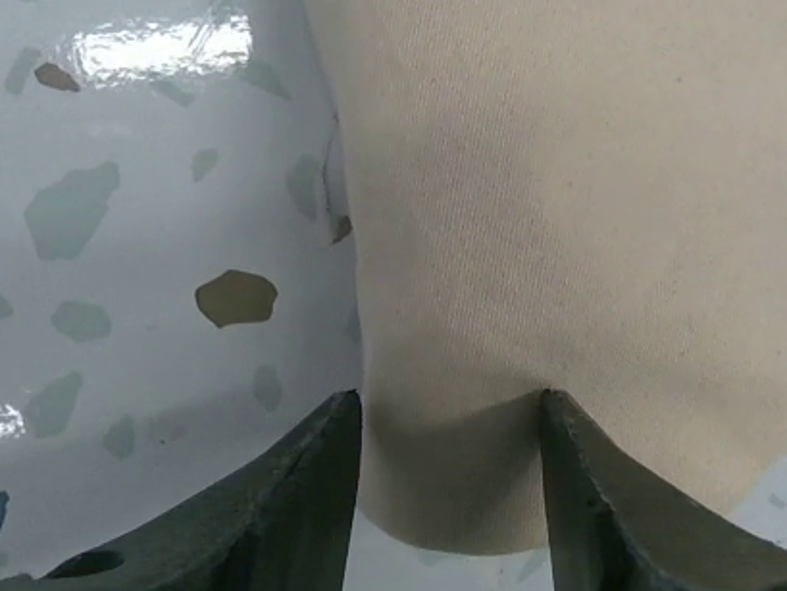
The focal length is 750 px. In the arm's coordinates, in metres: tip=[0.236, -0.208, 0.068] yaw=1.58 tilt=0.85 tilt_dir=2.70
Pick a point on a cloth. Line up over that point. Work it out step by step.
Cloth: pixel (684, 77)
Going straight down, the gripper lands at: (435, 389)
Gap right in the picture ≈ 0.059 m
Gap up in the picture ≈ 0.066 m
Picture right, in the arm's axes = (cos(yaw), sin(yaw)) = (cos(1.58), sin(1.58)) = (-0.009, 1.000)
Picture up, in the arm's axes = (-sin(yaw), cos(yaw)) = (-1.000, -0.009)
Move = gap right × picture right + gap up × picture up = 0.059 × (-0.009, 1.000) + 0.066 × (-1.000, -0.009) = (-0.067, 0.058) m
Goal = tip + move = (0.236, -0.208) + (-0.067, 0.058) = (0.169, -0.150) m
Distance to move = √((-0.067)² + 0.058²) = 0.089 m
Lined up before moving (within 0.02 m)? 0.089 ≥ 0.02, so no
